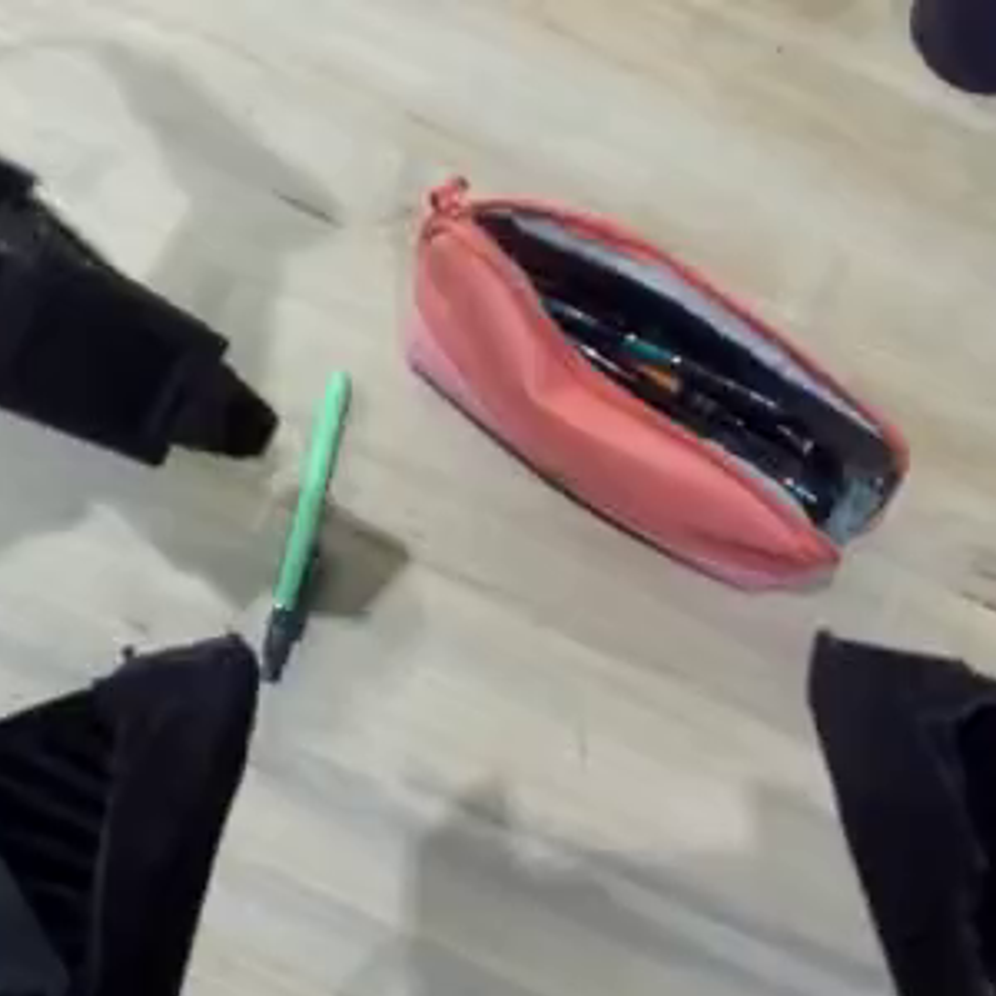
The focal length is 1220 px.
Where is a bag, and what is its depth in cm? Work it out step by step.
Position in the image: (619, 370)
Opposite edges: (418, 240), (857, 533)
Span in pixels = √((857 − 418)² + (533 − 240)²) = 528 px
True span ≈ 22.7 cm
Distance = focal length × true span / span in pixels = 1220 × 22.7 / 528 = 52.5 cm
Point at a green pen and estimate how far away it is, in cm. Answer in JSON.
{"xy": [287, 625], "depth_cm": 53.3}
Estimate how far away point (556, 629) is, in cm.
54.8
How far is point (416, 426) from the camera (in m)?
0.56
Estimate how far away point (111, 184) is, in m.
0.57
